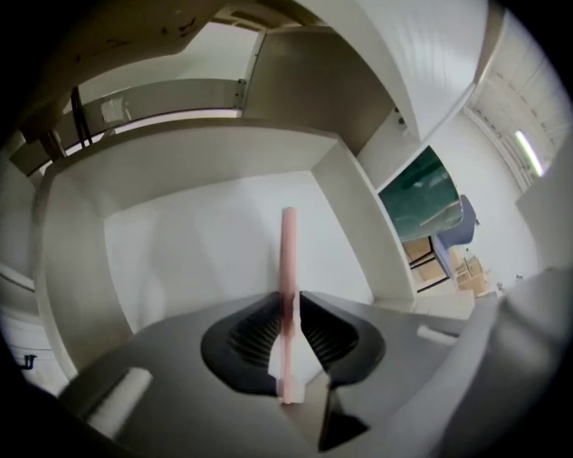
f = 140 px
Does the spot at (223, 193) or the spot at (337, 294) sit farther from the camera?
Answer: spot at (337, 294)
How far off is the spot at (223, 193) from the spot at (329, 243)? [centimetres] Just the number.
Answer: 12.7
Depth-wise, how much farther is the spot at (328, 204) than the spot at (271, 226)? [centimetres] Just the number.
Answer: 4.2
